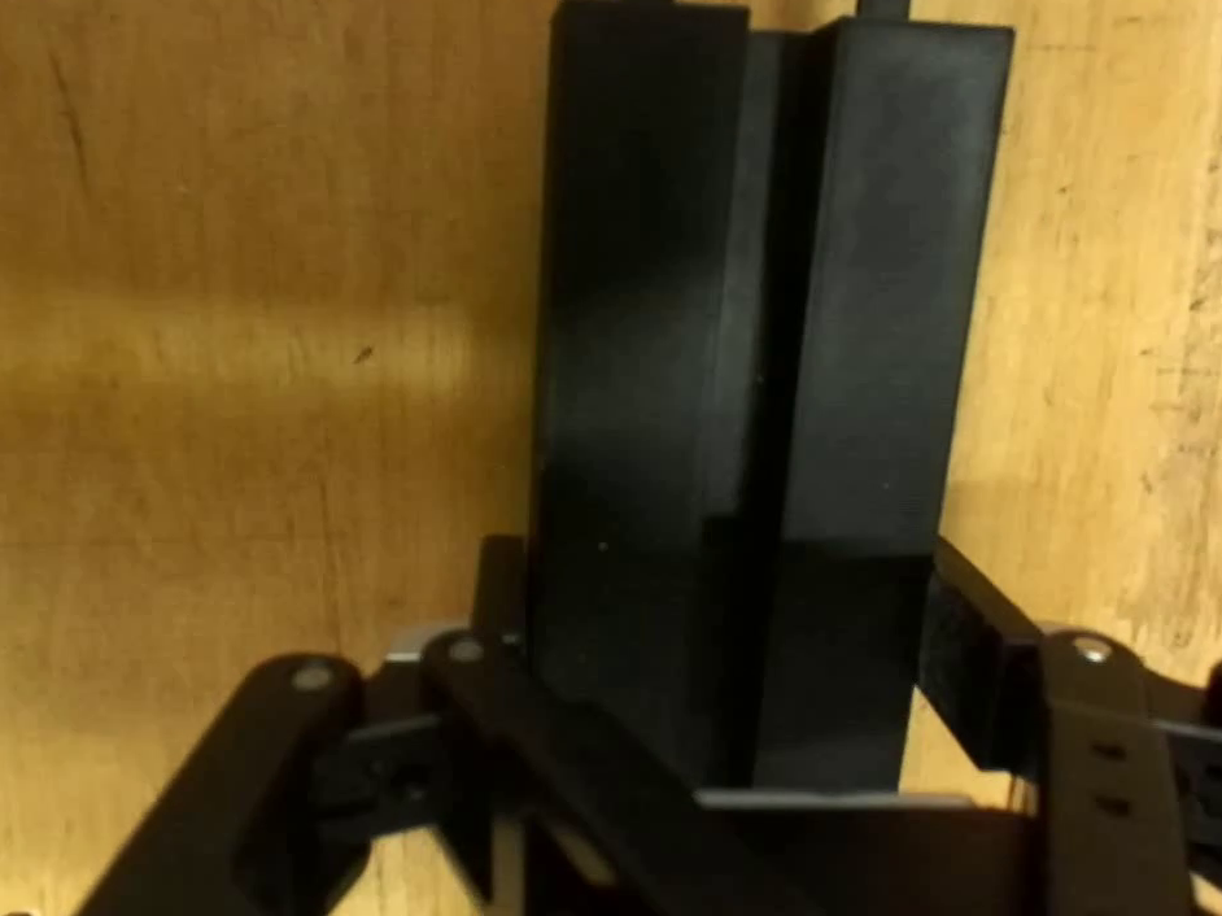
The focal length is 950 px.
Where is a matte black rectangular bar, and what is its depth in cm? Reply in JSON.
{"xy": [647, 57], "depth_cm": 12.7}
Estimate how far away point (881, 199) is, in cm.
13.4
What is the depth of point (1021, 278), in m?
0.179
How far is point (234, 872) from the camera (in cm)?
8.4
